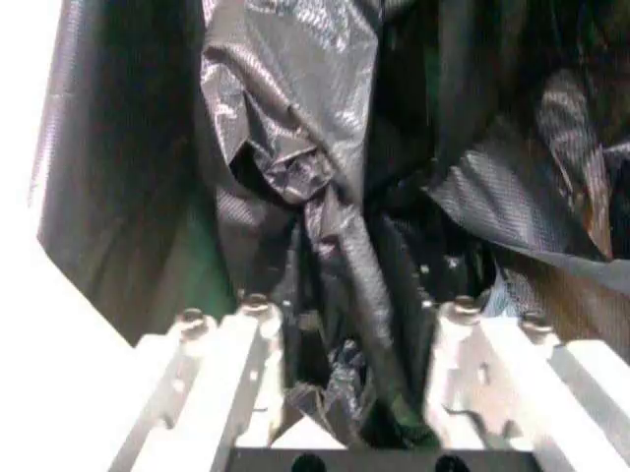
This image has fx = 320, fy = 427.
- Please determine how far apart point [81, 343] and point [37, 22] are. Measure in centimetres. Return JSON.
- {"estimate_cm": 15.7}
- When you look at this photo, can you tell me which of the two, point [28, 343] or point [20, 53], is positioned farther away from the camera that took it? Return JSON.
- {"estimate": "point [28, 343]"}
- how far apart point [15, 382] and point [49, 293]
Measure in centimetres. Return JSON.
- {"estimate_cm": 6.6}
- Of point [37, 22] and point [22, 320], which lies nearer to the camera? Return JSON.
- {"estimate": "point [37, 22]"}
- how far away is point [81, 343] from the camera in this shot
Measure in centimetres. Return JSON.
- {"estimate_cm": 22.5}
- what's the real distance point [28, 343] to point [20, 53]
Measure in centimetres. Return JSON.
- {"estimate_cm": 14.4}
